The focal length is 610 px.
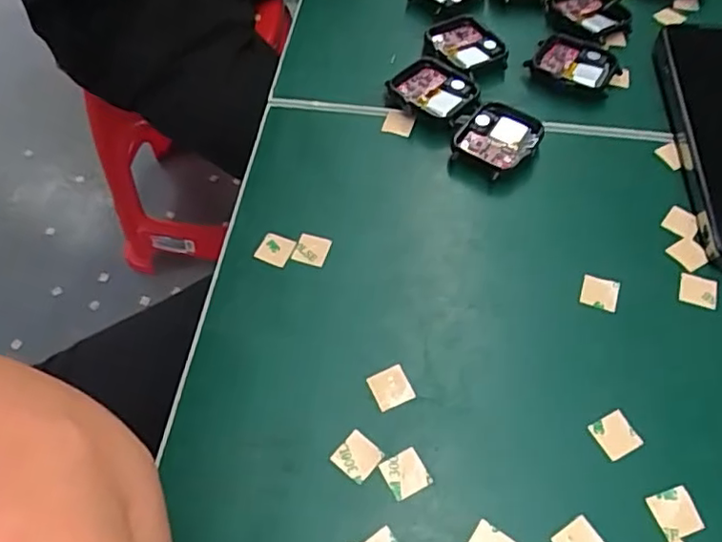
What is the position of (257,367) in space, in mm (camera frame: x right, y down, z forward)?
(-44, 41, 257)

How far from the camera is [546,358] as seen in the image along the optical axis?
25.6cm

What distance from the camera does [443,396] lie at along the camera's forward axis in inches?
9.69

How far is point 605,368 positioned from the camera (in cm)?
25.4

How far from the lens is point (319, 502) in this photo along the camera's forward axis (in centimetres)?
22.4

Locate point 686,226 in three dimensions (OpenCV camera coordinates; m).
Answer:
(0.156, -0.021, 0.291)

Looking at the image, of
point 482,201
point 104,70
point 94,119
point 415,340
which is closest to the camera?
point 415,340

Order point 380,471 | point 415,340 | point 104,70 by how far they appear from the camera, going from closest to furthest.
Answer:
point 380,471 → point 415,340 → point 104,70

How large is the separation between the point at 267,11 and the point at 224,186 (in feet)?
1.299

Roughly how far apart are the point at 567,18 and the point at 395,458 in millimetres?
286

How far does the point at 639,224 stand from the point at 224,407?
0.213 m

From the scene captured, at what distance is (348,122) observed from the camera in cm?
33.9

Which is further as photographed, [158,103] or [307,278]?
[158,103]

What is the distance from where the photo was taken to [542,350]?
25.8 centimetres

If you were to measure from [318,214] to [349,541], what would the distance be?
14.9cm

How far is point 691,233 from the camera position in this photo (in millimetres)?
290

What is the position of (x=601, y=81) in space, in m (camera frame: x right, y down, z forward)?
(0.134, -0.106, 0.340)

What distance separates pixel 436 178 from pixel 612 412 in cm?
14.0

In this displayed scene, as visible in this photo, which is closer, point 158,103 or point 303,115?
point 303,115

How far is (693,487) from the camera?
0.742 feet

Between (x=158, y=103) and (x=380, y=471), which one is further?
(x=158, y=103)

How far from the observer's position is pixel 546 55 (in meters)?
0.344

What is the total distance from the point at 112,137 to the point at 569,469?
2.775 feet
